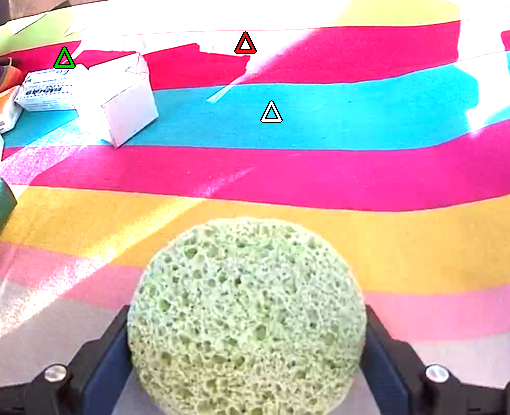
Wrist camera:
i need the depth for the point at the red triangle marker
Around 244 millimeters
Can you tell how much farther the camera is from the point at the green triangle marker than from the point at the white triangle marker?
Around 44 millimeters
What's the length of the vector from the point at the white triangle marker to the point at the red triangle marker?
Around 86 millimeters
